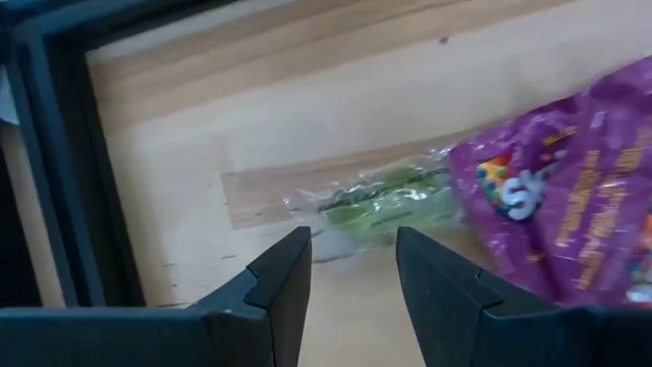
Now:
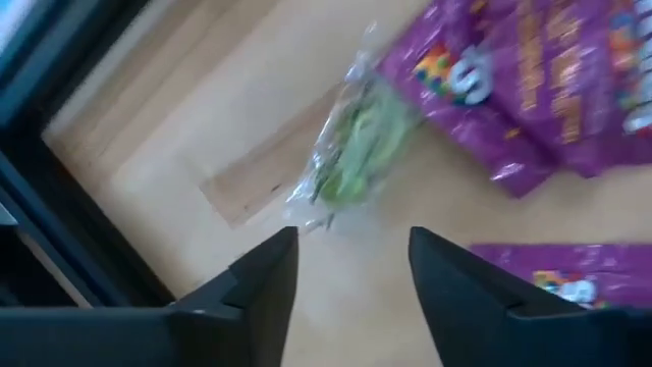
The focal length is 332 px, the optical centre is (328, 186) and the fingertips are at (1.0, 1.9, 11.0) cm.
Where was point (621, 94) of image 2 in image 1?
[636, 267]
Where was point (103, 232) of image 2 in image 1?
[100, 178]
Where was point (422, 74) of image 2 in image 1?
[481, 174]
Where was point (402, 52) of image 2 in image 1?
[474, 146]
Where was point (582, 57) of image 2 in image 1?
[616, 223]
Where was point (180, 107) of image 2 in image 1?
[242, 95]
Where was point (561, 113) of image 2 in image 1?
[582, 261]
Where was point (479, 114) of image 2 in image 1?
[513, 230]
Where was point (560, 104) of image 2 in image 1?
[584, 253]
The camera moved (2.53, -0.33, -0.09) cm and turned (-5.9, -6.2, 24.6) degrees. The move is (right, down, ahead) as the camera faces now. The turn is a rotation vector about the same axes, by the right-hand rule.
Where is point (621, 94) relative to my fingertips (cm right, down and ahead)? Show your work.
Match in image 1: (636, 267)
Lens distortion: small
With the camera's turn undone = (636, 267) rotated by (5.9, 6.2, -24.6) degrees = (710, 81)
Disparity in x = 710 − 621 = 89 px
Pixels from centre = 710 − 328 = 382 px
Depth = (focal length × move right − pixels from centre × move ahead) / disparity = (332 × 2.53 − 382 × (-0.09)) / 89 = (839.96 − (-34.38)) / 89 = 874.34 / 89 = 9.8 cm
Right of the camera ≈ 8.8 cm
Down from the camera ≈ -2.8 cm
From the fingertips = (right, down, depth) − fingertips = (8.8, -2.8, 9.8) − (1.0, 1.9, 11.0) = (7.8, -4.7, -1.2) cm
Between the fingers? no
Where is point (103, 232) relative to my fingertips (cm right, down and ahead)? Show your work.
Match in image 1: (100, 178)
Lens distortion: small
With the camera's turn undone = (100, 178) rotated by (5.9, 6.2, -24.6) degrees = (159, 228)
Disparity in x = 159 − 103 = 56 px
Pixels from centre = 159 − 328 = -169 px
Depth = (focal length × move right − pixels from centre × move ahead) / disparity = (332 × 2.53 − (-169) × (-0.09)) / 56 = (839.96 − 15.21) / 56 = 824.75 / 56 = 14.7 cm
Right of the camera ≈ -10.1 cm
Down from the camera ≈ 2.1 cm
From the fingertips = (right, down, depth) − fingertips = (-10.1, 2.1, 14.7) − (1.0, 1.9, 11.0) = (-11.1, 0.2, 3.7) cm
Between the fingers? no
